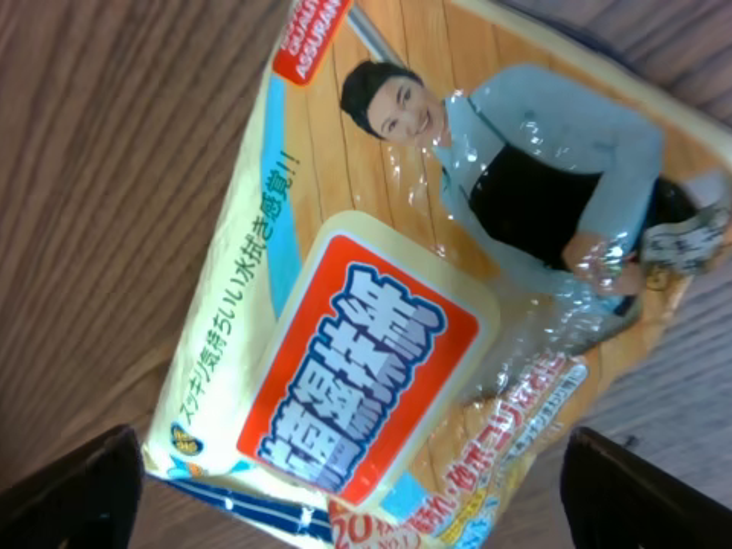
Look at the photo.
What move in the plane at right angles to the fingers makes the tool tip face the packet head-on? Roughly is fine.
right by 3 centimeters; up by 4 centimeters

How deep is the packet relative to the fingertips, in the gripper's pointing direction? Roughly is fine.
around 4 centimeters

